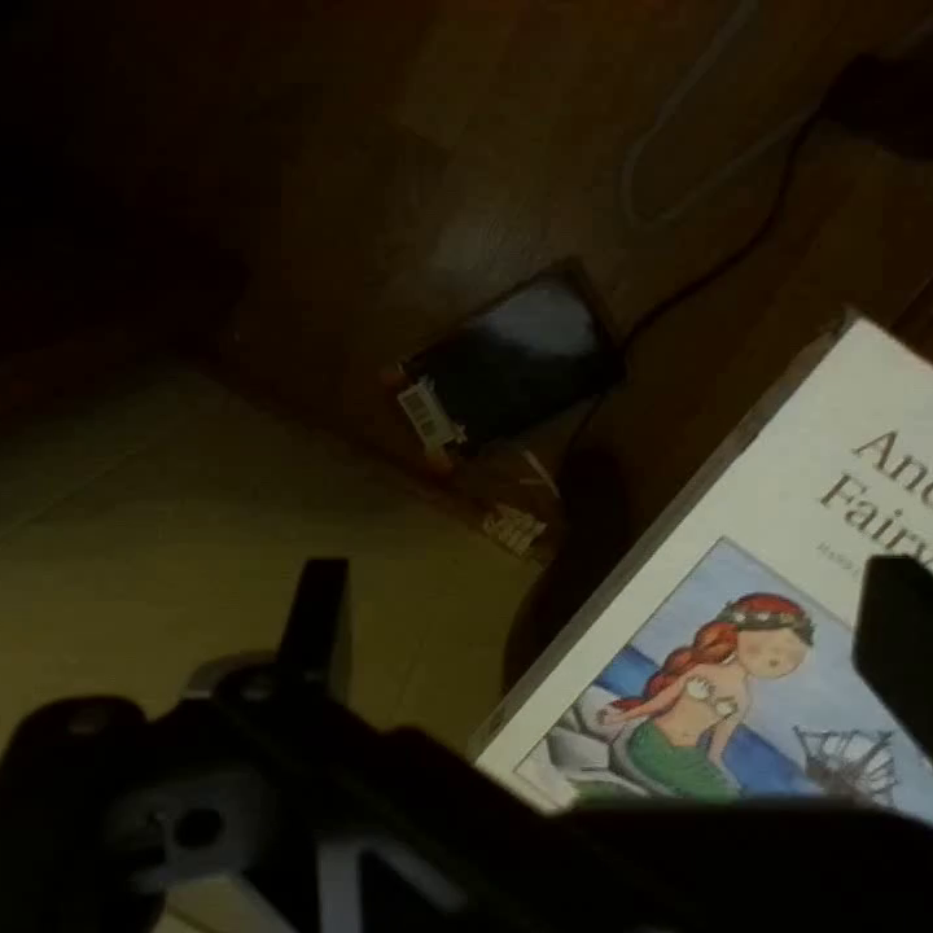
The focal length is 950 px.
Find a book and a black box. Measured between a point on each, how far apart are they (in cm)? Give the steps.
Book: pixel (763, 570), depth ≈ 28.4 cm
Black box: pixel (520, 369), depth ≈ 82.1 cm
Offset across the image ≈ 12.1 cm
Depth offset = 82.1 − 28.4 = 53.7 cm
Distance = √(offset across the image² + depth offset²) = √(12.1² + 53.7²) = 55.0 cm
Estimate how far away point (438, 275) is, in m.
0.823
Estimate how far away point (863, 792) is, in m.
0.296
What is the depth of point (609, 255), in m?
0.789
